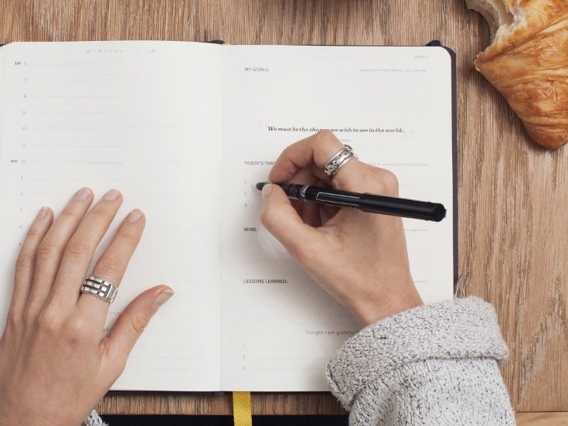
(1) Please tell me the depth of the black pen as seen from the camera. In cm, please. Number only.
Solution: 36.2
